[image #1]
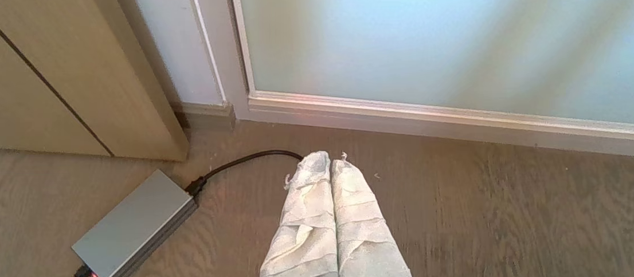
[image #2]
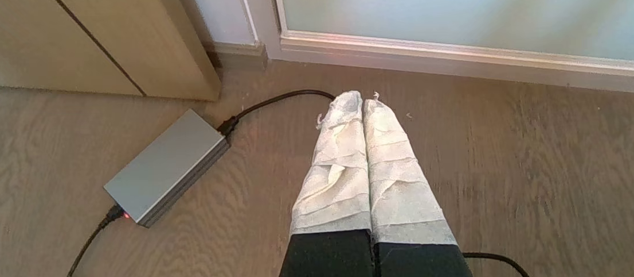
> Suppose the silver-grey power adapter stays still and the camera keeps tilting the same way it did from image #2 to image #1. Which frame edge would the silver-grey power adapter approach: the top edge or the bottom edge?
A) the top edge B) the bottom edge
B) the bottom edge
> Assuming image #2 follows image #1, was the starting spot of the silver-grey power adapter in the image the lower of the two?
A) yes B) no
A) yes
